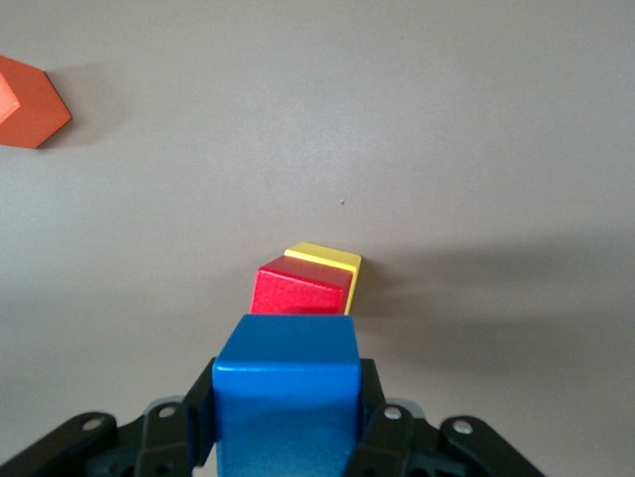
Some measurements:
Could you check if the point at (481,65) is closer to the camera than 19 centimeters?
No.
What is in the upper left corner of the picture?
It is an orange block, partly cut off by the edge of the picture.
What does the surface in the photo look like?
It is a plain, smooth grey surface.
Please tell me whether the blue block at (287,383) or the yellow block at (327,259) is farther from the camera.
The yellow block.
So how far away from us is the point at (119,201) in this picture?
33.0 centimeters.
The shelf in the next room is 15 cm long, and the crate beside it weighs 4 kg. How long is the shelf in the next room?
15 cm
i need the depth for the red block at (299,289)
21.1 centimeters.
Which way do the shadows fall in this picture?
The shadows fall towards the right.
